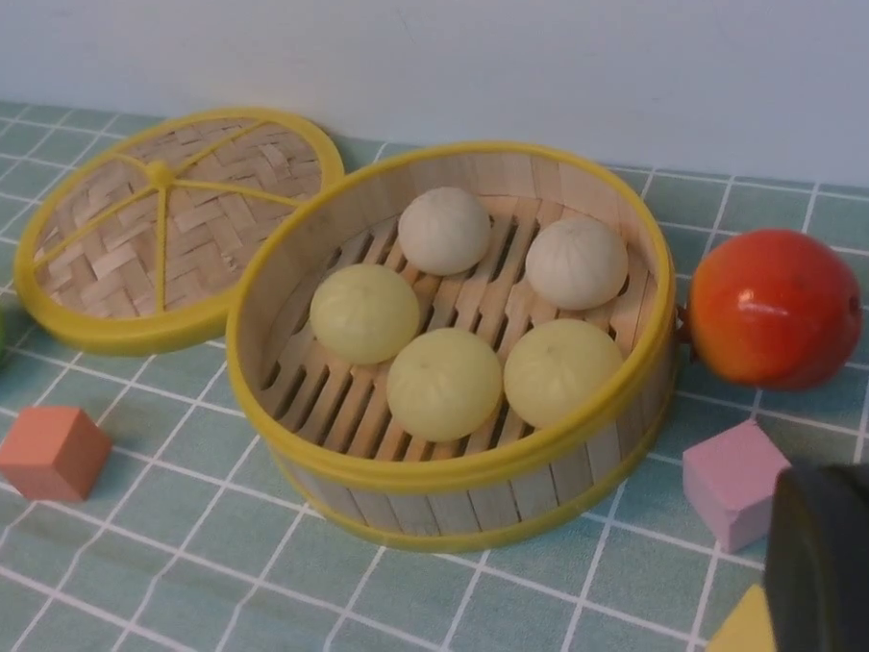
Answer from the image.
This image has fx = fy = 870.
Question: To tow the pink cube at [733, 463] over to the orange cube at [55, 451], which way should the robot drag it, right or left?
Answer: Left.

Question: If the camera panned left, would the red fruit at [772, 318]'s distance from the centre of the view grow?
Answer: Yes.

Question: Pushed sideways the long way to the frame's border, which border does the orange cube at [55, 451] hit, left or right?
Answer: Right.

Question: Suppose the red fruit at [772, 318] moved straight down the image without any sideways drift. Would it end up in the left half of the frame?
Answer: No.

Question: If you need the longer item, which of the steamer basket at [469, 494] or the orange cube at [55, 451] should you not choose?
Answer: The orange cube.

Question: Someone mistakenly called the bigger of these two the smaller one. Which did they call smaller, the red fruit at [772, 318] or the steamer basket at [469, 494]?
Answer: The steamer basket.

